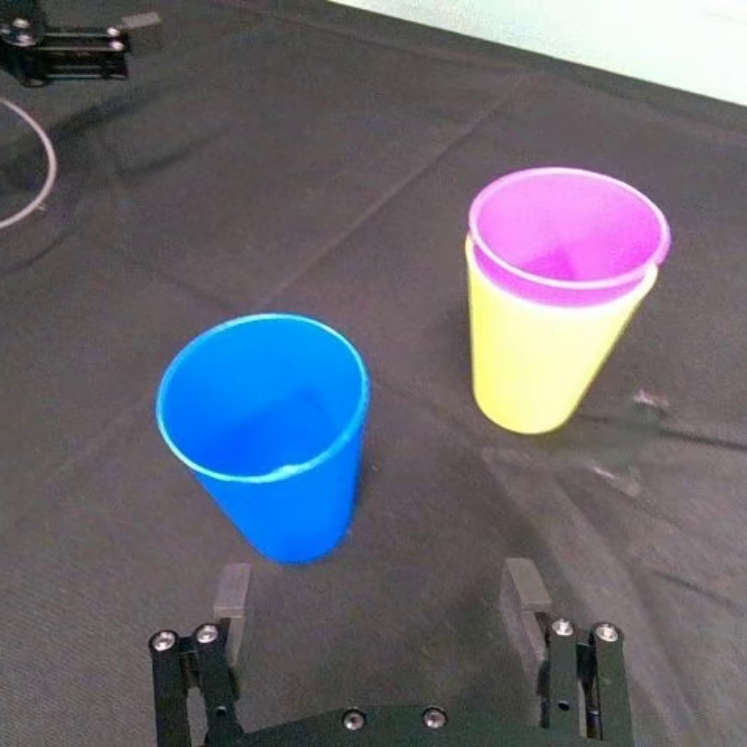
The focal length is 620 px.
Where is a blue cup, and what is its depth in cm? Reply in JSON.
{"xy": [262, 400], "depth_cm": 23.1}
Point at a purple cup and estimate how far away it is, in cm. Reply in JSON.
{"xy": [562, 237], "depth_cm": 23.9}
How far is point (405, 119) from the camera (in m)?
0.436
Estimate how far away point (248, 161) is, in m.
0.416
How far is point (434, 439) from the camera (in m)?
0.267
